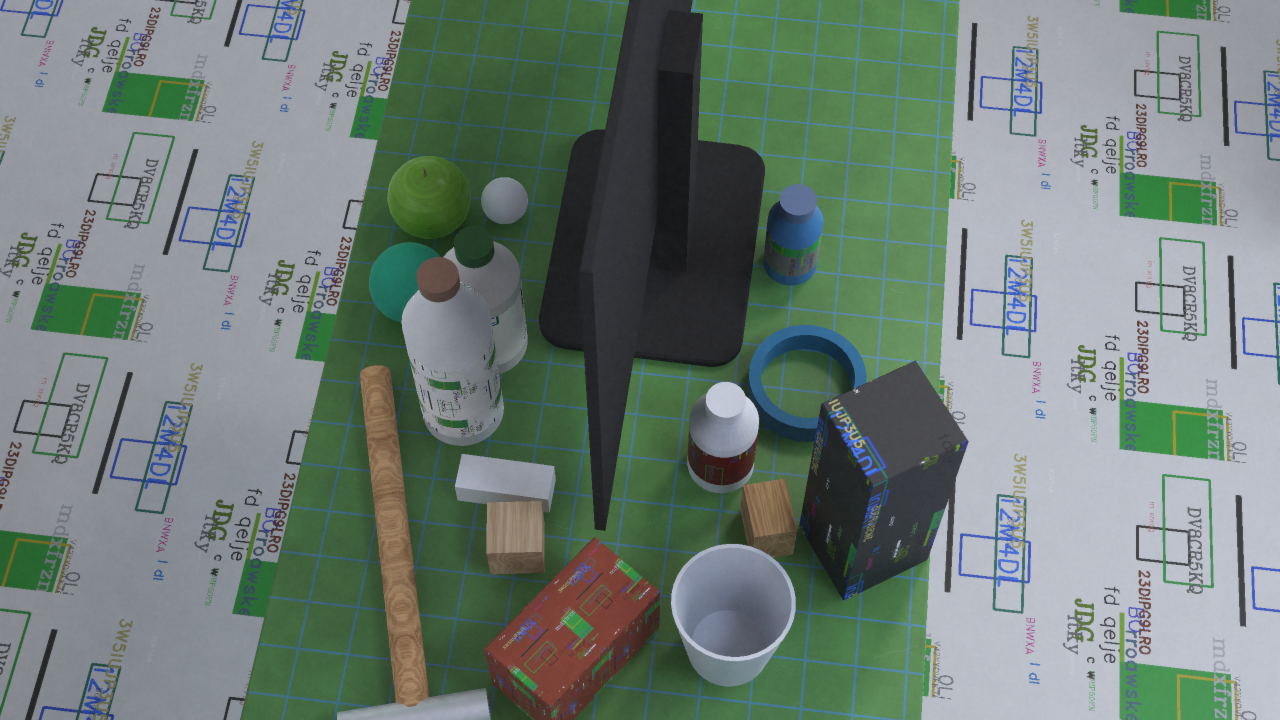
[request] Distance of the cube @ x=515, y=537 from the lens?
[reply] 1.39 metres
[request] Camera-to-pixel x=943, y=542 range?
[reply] 2.37 metres
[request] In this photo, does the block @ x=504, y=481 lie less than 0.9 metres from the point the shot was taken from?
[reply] no
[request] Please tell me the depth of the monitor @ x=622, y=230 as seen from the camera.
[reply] 1.19 metres
